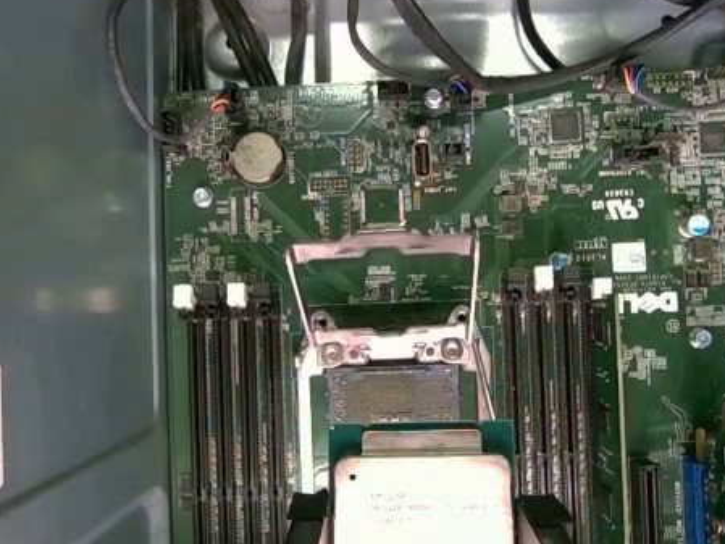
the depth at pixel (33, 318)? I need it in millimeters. That's 175 mm.
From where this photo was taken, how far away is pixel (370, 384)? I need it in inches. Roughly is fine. Estimated at 10 in.
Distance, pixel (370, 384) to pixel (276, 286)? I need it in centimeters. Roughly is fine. It's about 5 cm.
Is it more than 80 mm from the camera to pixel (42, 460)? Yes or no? Yes.
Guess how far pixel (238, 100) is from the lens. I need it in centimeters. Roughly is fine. Around 25 cm.
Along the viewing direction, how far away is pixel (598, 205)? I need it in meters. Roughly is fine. Maybe 0.25 m.
